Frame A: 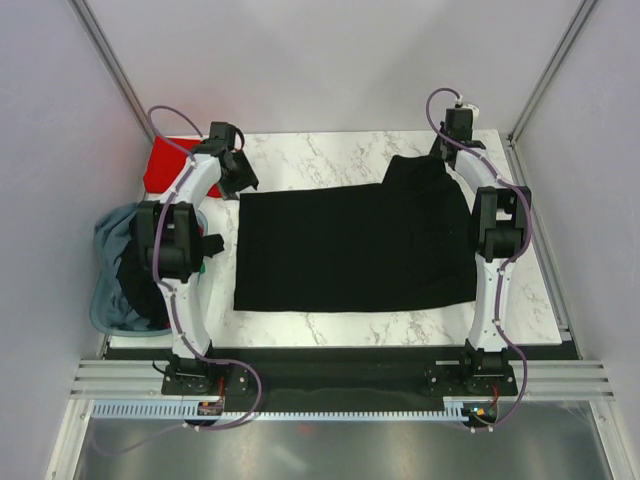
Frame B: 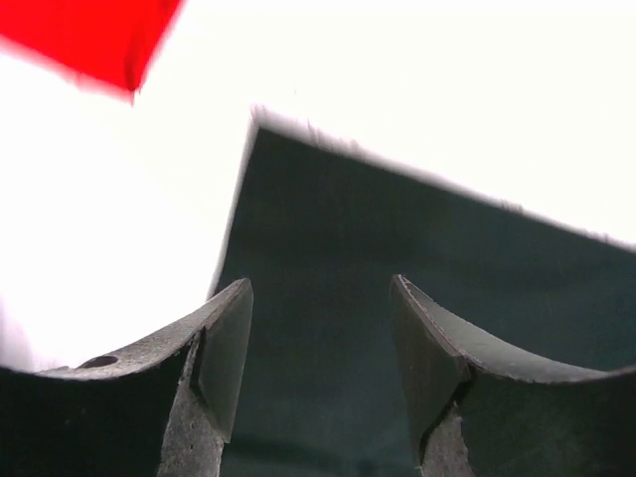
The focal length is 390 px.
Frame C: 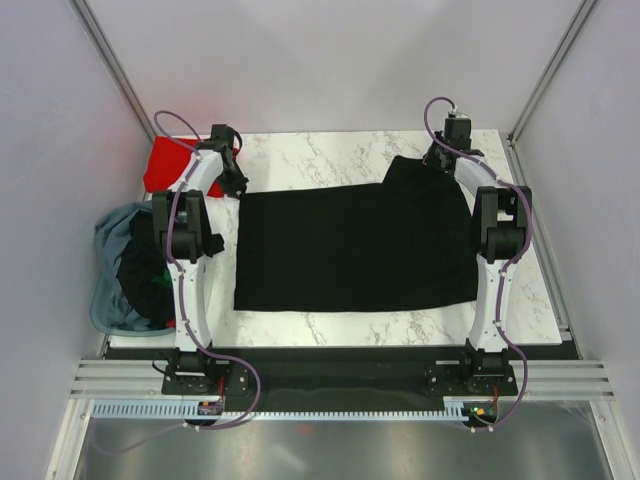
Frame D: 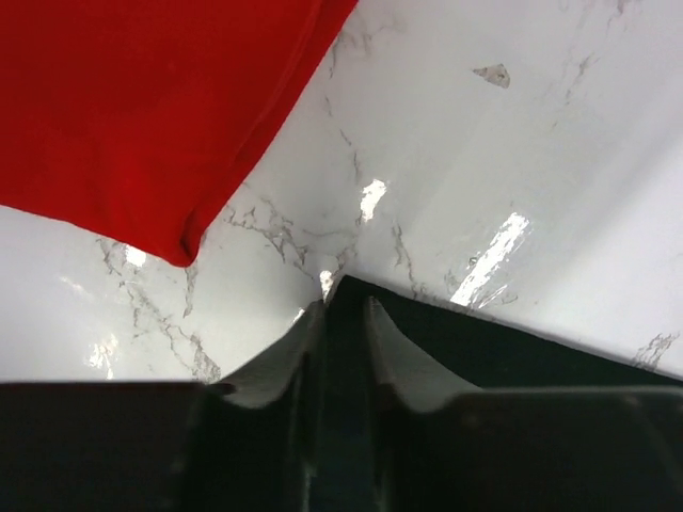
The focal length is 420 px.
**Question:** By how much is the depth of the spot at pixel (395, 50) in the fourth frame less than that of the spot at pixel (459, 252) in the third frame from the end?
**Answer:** 12.2 centimetres

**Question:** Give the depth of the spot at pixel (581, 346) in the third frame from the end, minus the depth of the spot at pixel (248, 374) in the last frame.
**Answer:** 21.4 centimetres

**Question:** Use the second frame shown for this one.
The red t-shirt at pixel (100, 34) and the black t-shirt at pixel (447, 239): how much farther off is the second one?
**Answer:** About 9.0 centimetres

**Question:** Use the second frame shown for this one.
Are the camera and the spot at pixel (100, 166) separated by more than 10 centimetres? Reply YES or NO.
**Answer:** YES

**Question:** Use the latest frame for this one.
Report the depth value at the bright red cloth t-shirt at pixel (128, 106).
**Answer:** About 9.1 centimetres

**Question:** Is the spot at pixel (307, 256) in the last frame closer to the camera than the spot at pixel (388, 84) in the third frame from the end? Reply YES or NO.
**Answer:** YES

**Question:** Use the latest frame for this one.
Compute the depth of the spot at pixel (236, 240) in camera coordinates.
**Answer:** About 13.4 centimetres

